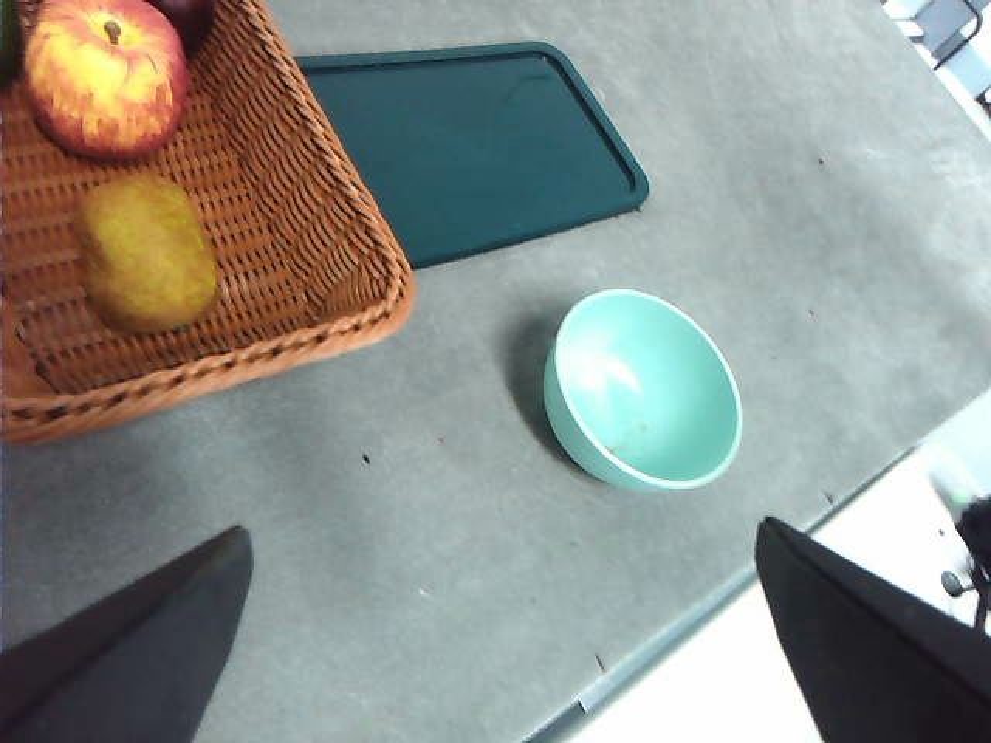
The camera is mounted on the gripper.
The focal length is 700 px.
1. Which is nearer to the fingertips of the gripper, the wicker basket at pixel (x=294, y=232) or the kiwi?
the kiwi
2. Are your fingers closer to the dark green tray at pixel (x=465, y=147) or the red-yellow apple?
the red-yellow apple
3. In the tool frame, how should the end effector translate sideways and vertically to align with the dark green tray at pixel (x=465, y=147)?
30 mm to the left, 46 mm up
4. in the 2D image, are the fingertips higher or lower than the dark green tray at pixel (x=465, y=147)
lower
